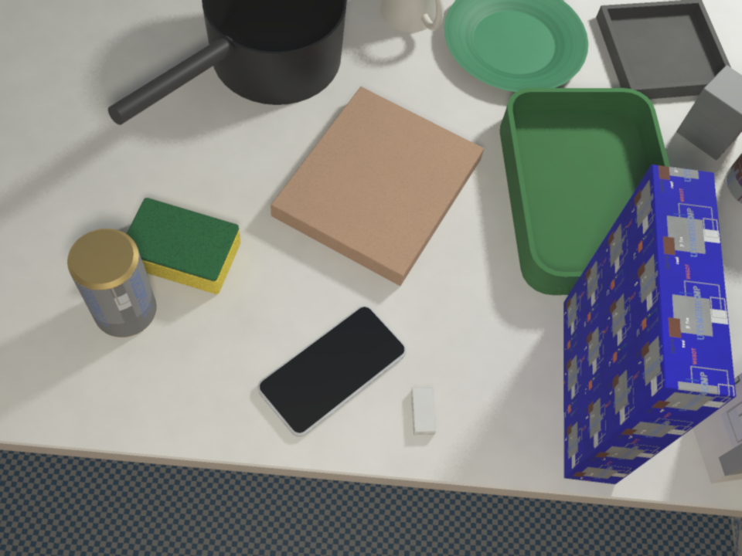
The phone located at <331, 371> sits 89cm from the camera.
The pot located at <256, 66> appears at a camera distance of 99cm.
The depth of the box located at <377, 184> is 98cm.
The point at <331, 157> appears at a camera distance of 100cm.
When the point at <653, 90> and the point at <603, 511> are compared by distance to the camera, the closer is the point at <653, 90>.
